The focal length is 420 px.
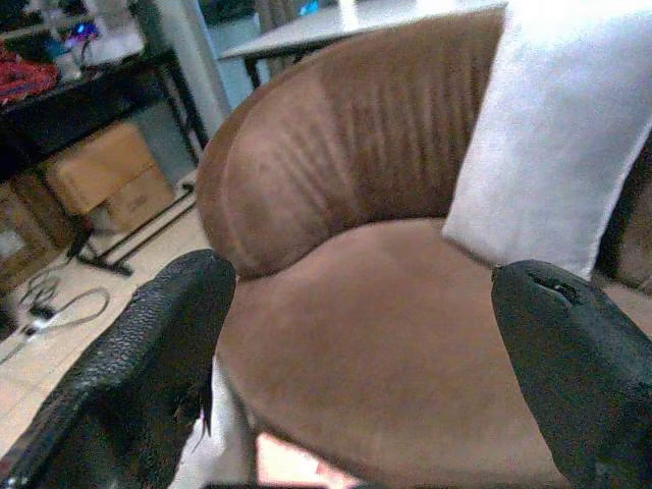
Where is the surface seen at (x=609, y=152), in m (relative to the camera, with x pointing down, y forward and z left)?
(-0.116, 0.529, -0.353)

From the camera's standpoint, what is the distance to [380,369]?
585 millimetres

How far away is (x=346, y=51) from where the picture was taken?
0.87 meters

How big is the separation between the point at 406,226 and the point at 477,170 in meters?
0.25

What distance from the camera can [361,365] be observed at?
59.8 cm

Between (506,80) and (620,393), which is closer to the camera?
(620,393)

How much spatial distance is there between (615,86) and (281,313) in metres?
0.57

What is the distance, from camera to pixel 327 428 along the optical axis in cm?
56.4

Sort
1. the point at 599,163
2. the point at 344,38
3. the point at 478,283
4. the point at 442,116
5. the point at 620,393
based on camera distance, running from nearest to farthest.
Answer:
the point at 620,393
the point at 599,163
the point at 478,283
the point at 442,116
the point at 344,38

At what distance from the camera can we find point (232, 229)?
0.78m

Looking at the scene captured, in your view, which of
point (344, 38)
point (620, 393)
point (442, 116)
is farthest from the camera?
point (344, 38)

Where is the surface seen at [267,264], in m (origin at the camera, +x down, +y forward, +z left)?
(0.041, 0.836, 0.129)

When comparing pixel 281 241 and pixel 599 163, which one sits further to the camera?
pixel 281 241

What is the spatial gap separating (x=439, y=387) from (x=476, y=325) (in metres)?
0.12

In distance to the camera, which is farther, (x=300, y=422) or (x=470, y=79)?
(x=470, y=79)

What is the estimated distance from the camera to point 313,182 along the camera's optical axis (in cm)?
86.5

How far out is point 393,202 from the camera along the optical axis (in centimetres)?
89.9

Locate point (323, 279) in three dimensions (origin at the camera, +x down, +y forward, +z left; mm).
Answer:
(67, 777, 15)

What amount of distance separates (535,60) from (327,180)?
0.44 metres

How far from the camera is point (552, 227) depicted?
0.58 m

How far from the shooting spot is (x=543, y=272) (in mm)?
83

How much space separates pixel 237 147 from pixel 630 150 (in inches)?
24.45

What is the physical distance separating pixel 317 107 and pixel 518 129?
41.6cm
